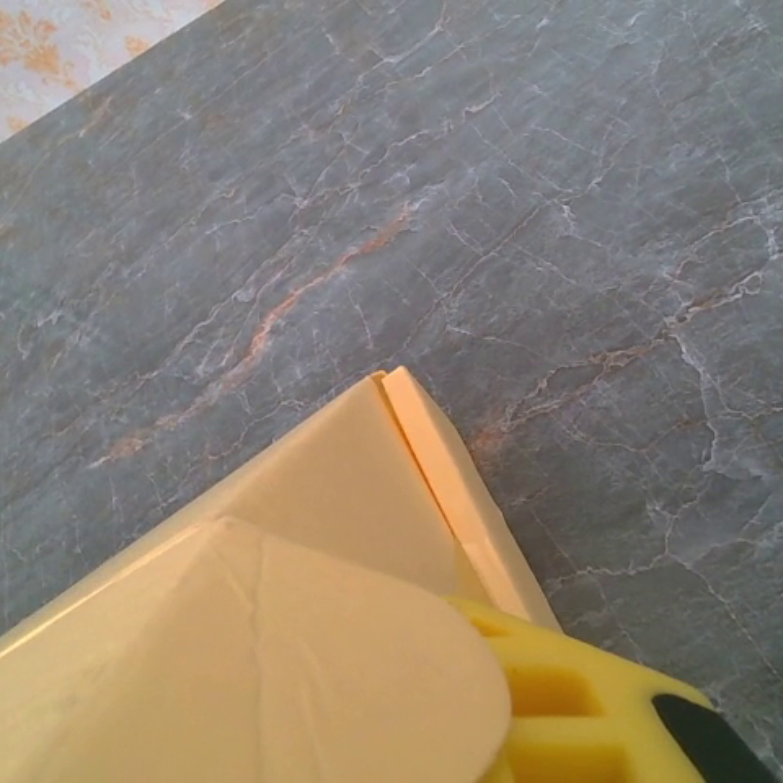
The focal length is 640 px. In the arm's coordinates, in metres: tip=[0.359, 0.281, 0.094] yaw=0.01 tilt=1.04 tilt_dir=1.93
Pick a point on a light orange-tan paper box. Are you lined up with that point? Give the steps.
Light orange-tan paper box: at (297, 615)
Going straight down, the gripper lands at: (580, 663)
Gap right in the image ≈ 0.004 m
Gap up in the image ≈ -0.003 m
Image right, in the arm's axes = (cos(yaw), sin(yaw)) = (cos(0.01), sin(0.01)) = (1.000, 0.010)
Image up, in the arm's axes = (-sin(yaw), cos(yaw)) = (-0.010, 1.000)
Move = gap right × image right + gap up × image up = 0.004 × (1.000, 0.010) + (-0.003) × (-0.010, 1.000) = (0.004, -0.003) m
New position = tip + move = (0.359, 0.281) + (0.004, -0.003) = (0.363, 0.278) m
Distance to move = √(0.004² + (-0.003)²) = 0.005 m
Lined up (within 0.02 m)? 0.005 < 0.02, so yes
